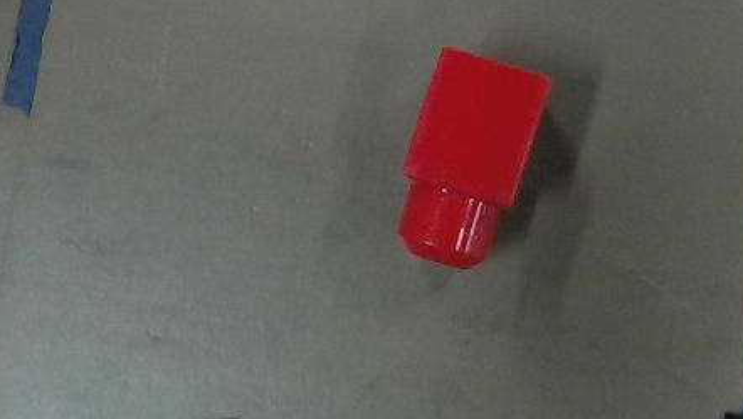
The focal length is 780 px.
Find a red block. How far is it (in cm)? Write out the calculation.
Pixel: (474, 135)
Endpoints: (435, 259), (497, 61)
Apparent span = sqrt((497 - 435)^2 + (259 - 61)^2) = 207 px
Physical span ≈ 5.6 cm
Distance from the camera = focal length * physical span / apparent span = 780 * 5.6 / 207 = 21.1 cm
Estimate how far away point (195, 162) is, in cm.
24.5
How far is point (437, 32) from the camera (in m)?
0.245
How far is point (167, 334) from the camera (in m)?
0.240
